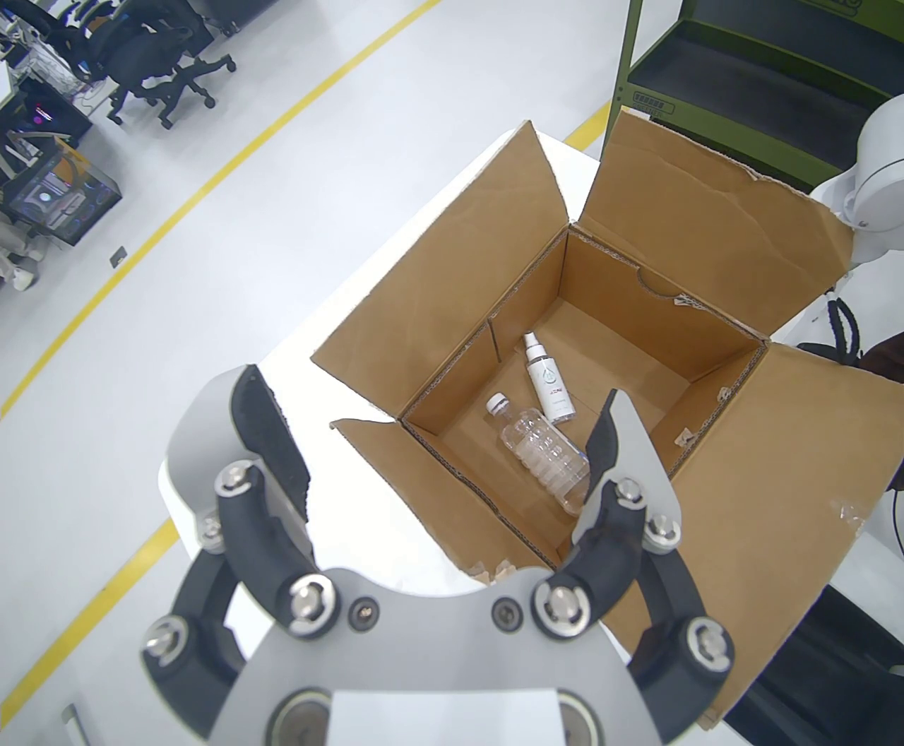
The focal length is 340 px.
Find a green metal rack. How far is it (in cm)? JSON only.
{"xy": [749, 86], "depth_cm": 76.2}
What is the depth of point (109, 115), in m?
2.261
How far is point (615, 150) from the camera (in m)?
0.315
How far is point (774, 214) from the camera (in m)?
0.258
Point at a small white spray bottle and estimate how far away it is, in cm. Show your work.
Location: (548, 381)
Opposite edges: (527, 332), (563, 421)
Size in the image = √((563 − 527)² + (421 − 332)²) = 96 px
Physical size ≈ 13.7 cm
Distance from the camera = focal length × physical size / size in the image = 340 × 13.7 / 96 = 48.5 cm
